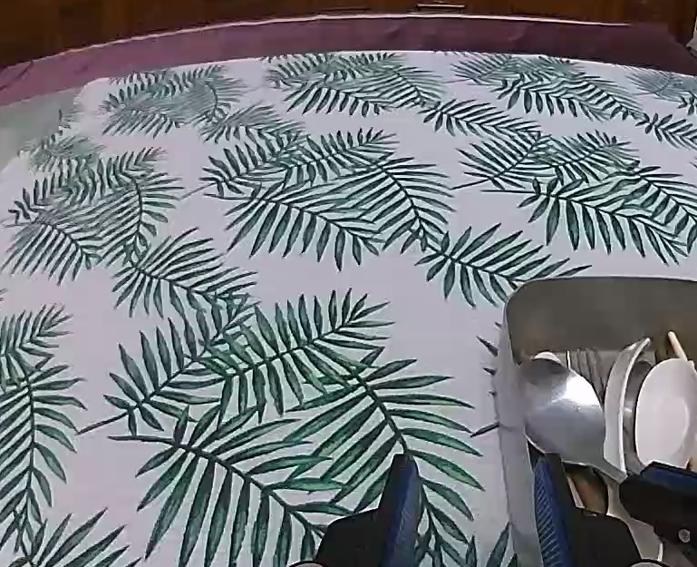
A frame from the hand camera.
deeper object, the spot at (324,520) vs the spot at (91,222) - The spot at (91,222)
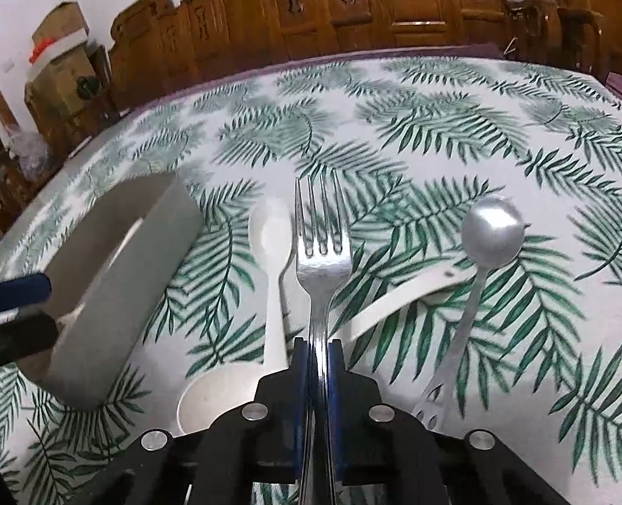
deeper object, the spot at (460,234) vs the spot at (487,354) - The spot at (460,234)
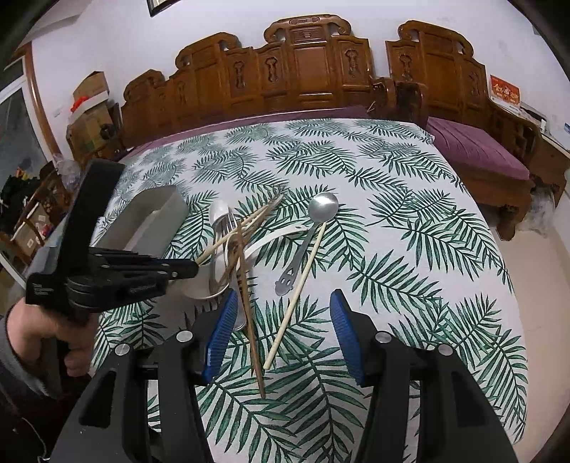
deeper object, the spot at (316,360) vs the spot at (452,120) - The spot at (452,120)
